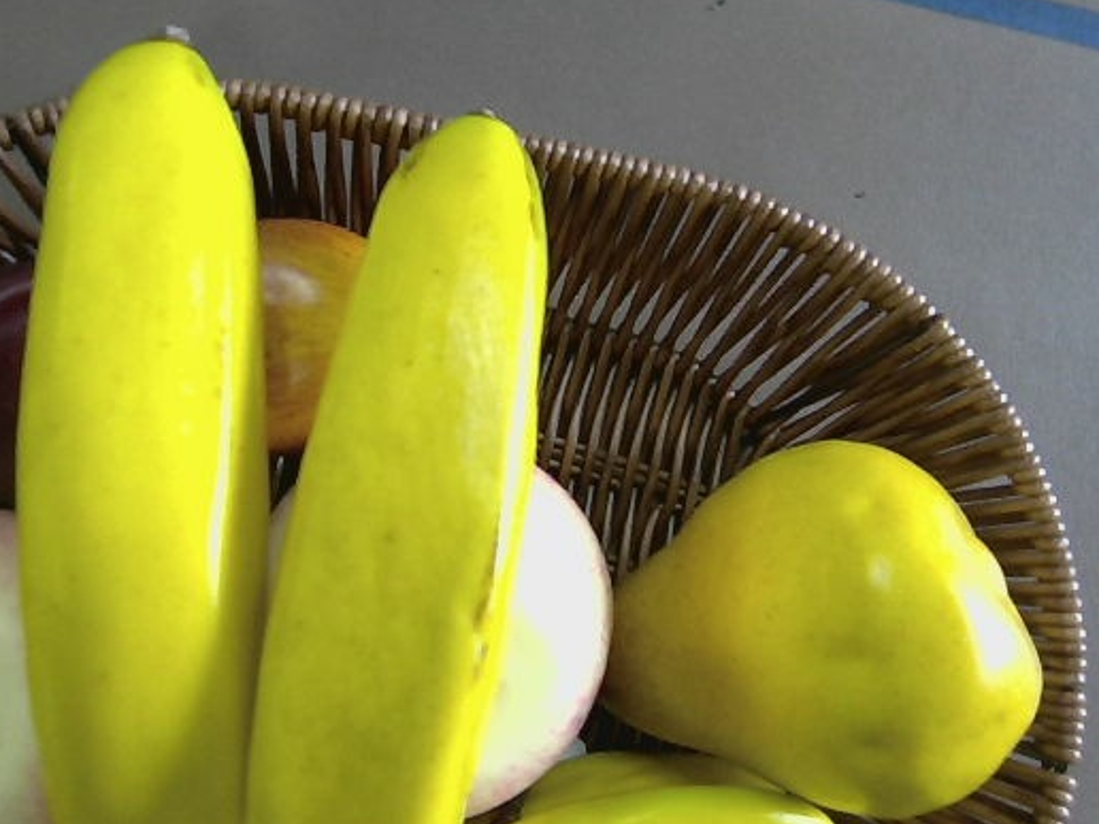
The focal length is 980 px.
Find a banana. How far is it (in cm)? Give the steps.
Pixel: (141, 443)
Edges: (18, 475), (267, 475)
Apparent span = 267 - 18 = 249 px
True span ≈ 4.0 cm
Distance from the camera = focal length · true span / apparent span = 980 · 4.0 / 249 = 15.7 cm
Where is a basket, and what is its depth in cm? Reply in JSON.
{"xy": [723, 333], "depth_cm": 24.7}
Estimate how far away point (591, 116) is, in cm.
26.6
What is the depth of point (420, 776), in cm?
14.8
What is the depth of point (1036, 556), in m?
0.222
